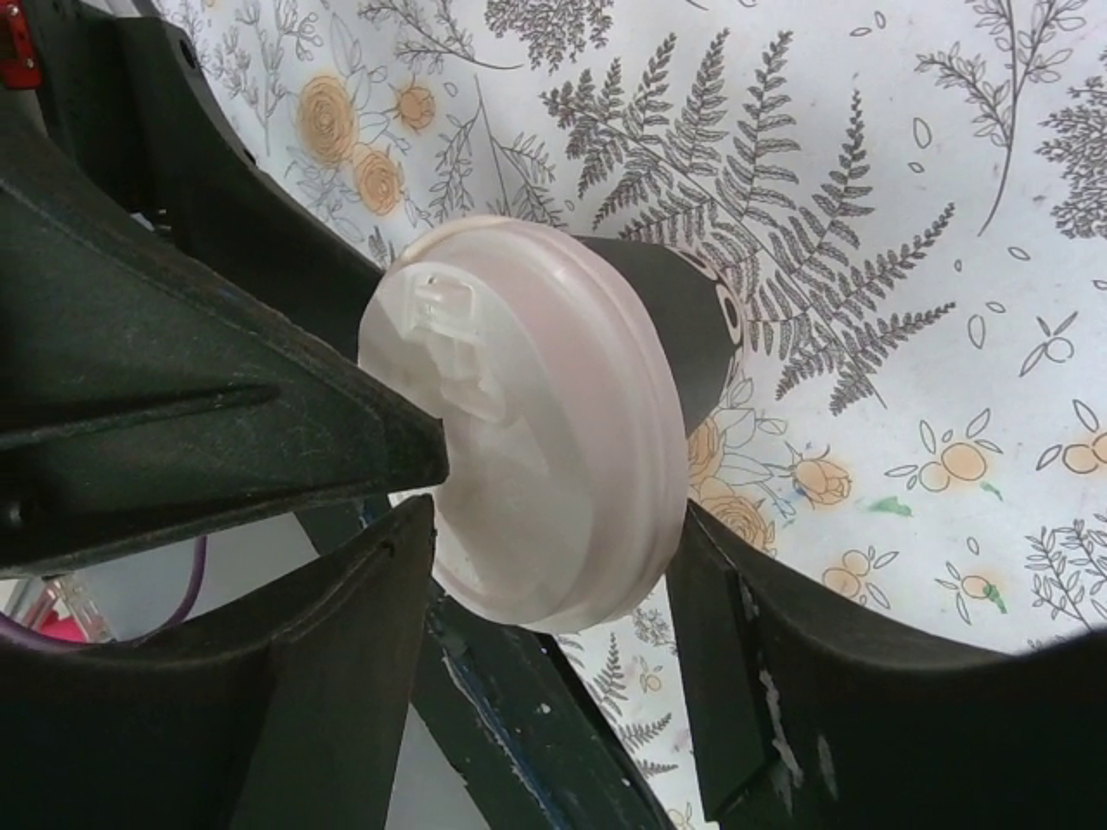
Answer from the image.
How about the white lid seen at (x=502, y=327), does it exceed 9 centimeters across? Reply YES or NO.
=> NO
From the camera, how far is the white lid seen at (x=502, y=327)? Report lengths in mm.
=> 123 millimeters
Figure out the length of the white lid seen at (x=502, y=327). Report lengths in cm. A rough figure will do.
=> 9 centimeters
